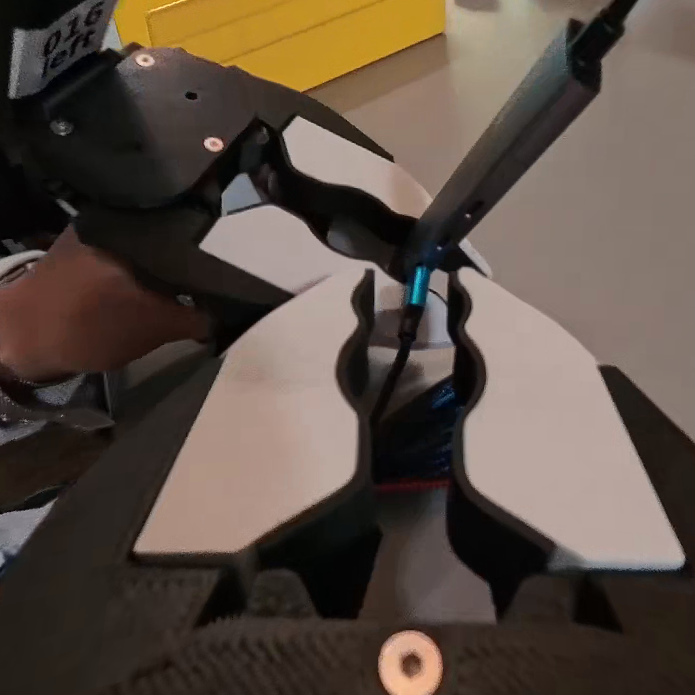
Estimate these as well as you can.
Kindly provide the distance between the spot at (451, 508) and the spot at (490, 355). Use cm.
=> 3.0 cm
What's the distance to the spot at (147, 221) from the camera position, in cm?
=> 16.3 cm
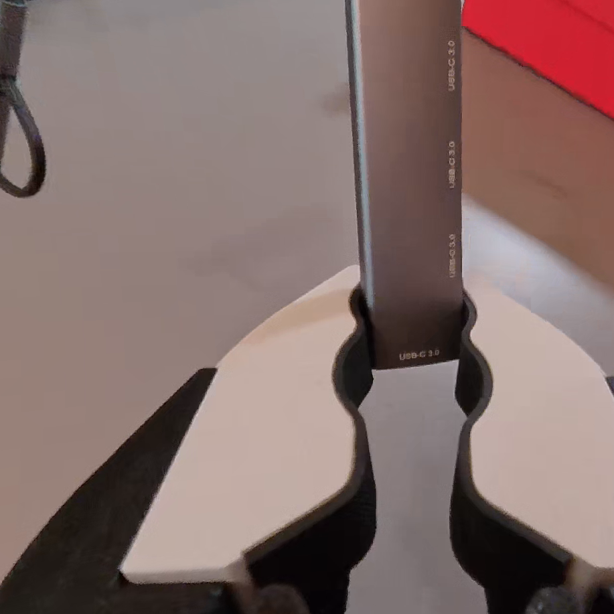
Kindly provide the distance between the spot at (526, 237) and the spot at (262, 131). Use cm.
=> 15.3 cm
What's the distance to the spot at (335, 10) from the camera position, in cm?
=> 36.9 cm
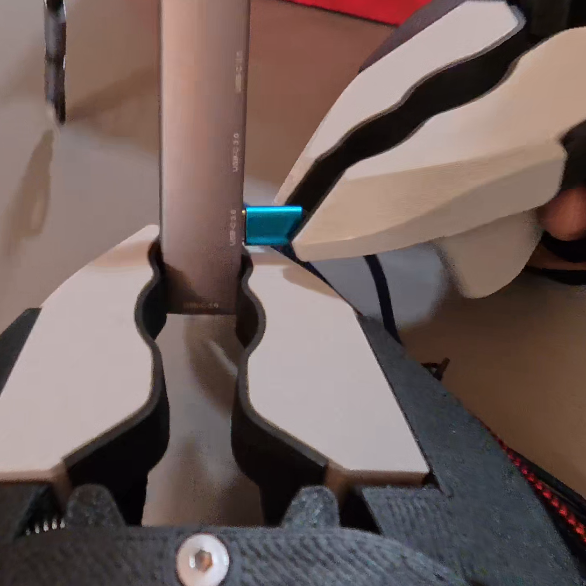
Kindly provide the distance between the spot at (11, 437) and the spot at (572, 96). Use cm.
=> 12.5 cm
What's the distance to the spot at (572, 96) from the camera position, in cm?
=> 10.1 cm
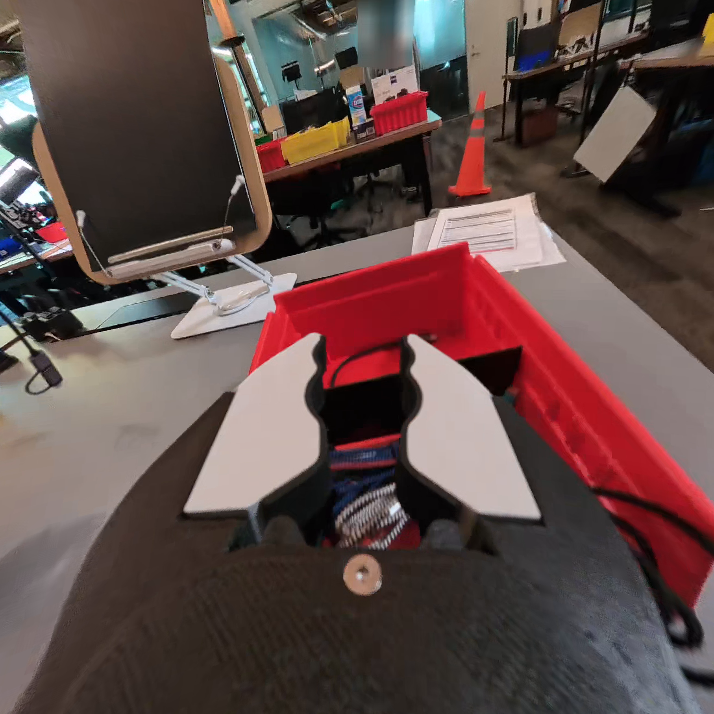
Kindly provide the distance between the spot at (420, 513) and the spot at (489, 126). Use cm.
=> 622.0 cm
What's the distance to the spot at (49, 16) from the camera position, in cm?
=> 43.5 cm
